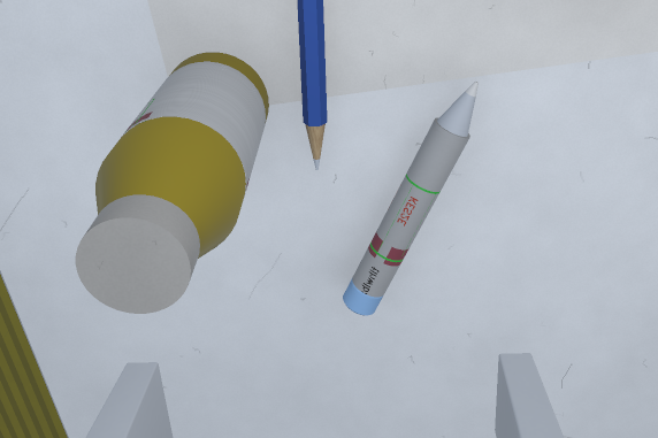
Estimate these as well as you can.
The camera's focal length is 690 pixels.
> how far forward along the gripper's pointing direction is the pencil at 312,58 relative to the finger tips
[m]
0.186 metres
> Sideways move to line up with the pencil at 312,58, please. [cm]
Left 1.8 centimetres
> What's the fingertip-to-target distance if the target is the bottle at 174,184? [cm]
9.8 centimetres
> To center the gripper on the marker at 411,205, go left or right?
Right
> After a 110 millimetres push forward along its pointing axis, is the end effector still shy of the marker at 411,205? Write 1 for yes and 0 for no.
1
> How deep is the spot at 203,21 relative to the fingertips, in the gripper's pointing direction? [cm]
19.5 centimetres
